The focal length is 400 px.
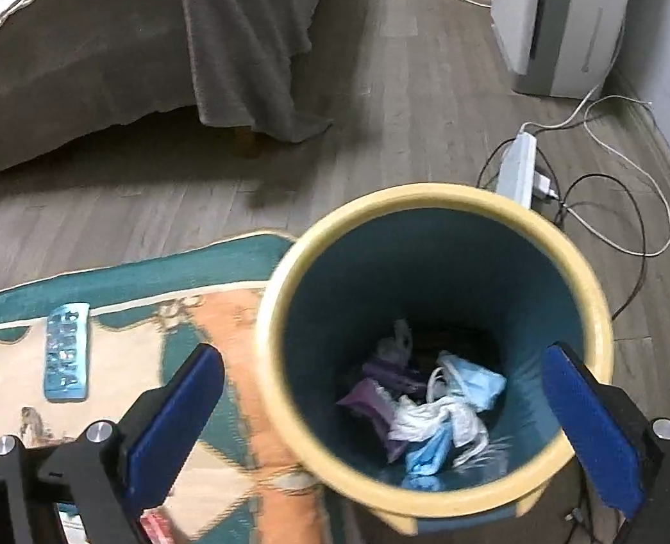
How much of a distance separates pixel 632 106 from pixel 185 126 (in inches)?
41.77

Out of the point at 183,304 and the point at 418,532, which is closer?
the point at 418,532

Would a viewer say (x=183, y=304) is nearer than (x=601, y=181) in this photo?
Yes

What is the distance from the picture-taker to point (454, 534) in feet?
1.294

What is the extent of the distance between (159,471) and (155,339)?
0.910ft

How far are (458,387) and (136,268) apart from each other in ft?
1.216

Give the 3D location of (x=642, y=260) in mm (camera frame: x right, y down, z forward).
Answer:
(518, -9, 521)

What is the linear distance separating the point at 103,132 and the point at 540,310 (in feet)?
3.734

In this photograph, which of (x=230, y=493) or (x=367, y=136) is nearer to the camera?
(x=230, y=493)

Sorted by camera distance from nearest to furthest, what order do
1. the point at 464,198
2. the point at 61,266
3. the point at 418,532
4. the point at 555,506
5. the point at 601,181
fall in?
1. the point at 418,532
2. the point at 464,198
3. the point at 555,506
4. the point at 601,181
5. the point at 61,266

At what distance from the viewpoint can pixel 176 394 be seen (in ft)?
0.288

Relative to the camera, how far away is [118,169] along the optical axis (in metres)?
0.836

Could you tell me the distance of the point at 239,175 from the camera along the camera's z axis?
29.61 inches

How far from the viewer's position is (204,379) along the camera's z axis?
0.335 feet

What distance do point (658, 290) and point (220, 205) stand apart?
31.29 inches

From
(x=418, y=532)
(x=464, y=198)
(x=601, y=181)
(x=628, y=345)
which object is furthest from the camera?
(x=601, y=181)

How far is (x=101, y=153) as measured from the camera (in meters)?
0.888

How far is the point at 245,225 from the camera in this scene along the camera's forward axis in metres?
0.684

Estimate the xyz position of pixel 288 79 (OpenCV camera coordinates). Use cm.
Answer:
(-10.1, -37.7, 71.3)

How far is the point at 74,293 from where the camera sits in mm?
357

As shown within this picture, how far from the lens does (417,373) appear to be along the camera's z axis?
0.449 meters

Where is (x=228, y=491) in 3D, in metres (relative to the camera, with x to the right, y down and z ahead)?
(-0.080, 0.158, 0.247)

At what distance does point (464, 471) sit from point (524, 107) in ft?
2.446
